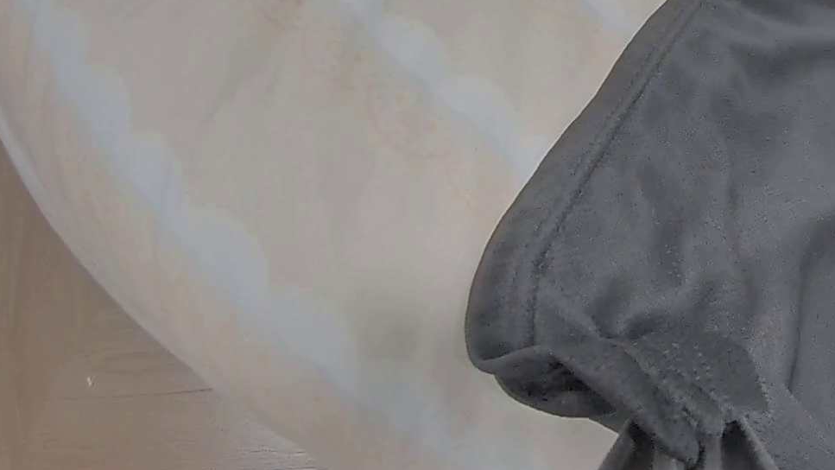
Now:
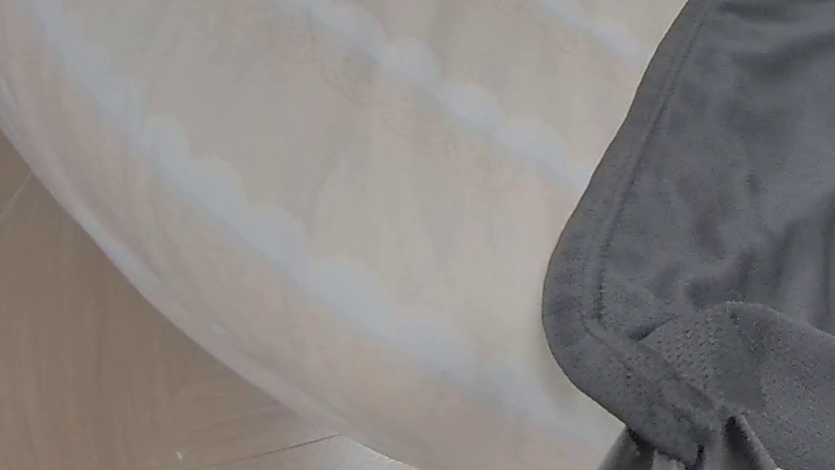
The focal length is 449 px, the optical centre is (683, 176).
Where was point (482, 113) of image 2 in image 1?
[422, 60]
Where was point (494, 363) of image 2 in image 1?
[383, 370]
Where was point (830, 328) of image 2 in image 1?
[793, 374]
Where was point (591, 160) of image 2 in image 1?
[543, 137]
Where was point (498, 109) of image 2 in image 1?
[443, 58]
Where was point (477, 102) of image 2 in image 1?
[420, 46]
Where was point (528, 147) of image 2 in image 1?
[469, 110]
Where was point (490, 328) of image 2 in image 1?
[384, 327]
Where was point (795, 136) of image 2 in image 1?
[785, 148]
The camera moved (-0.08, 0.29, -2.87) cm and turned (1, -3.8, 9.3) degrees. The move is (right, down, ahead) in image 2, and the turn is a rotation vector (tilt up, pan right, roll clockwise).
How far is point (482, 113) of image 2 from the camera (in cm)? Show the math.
Match in image 1: (422, 60)
Lens distortion: too large to triangulate
Depth by eye: about 15.4 cm
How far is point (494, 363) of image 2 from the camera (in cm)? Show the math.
Match in image 1: (383, 370)
Lens distortion: too large to triangulate
Depth by eye: about 12.3 cm
